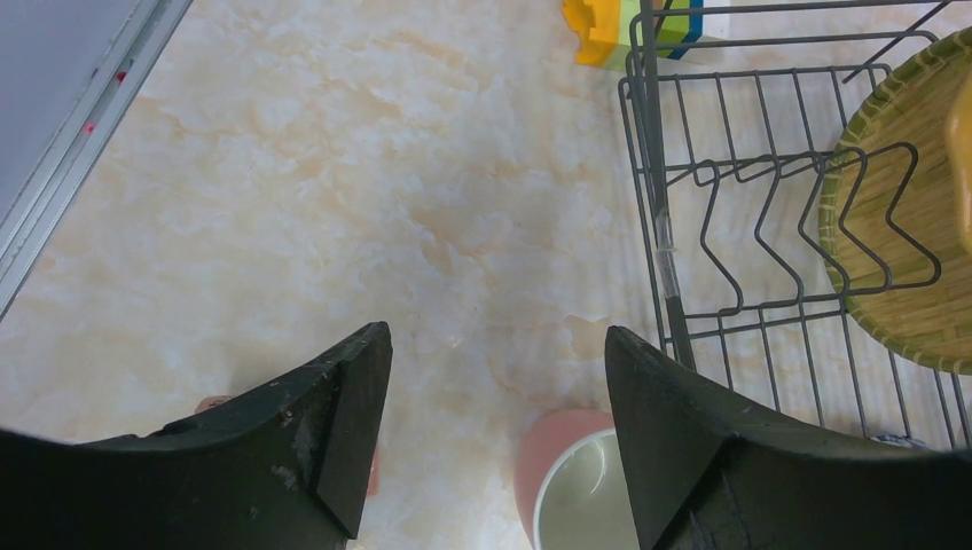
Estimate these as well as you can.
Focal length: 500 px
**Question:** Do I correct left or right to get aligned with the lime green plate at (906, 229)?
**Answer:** right

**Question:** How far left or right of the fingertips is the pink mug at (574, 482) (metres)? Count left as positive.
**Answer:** -0.051

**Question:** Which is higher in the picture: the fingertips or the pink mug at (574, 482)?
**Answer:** the fingertips

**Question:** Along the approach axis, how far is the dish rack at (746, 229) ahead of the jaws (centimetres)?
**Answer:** 16.6

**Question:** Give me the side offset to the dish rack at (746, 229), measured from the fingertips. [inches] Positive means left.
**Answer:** -7.0

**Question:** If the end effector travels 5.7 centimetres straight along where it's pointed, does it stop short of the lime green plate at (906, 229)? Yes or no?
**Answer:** yes

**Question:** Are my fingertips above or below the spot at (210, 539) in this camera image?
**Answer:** above

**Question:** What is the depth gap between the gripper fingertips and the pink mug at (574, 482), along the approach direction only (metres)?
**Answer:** 0.019

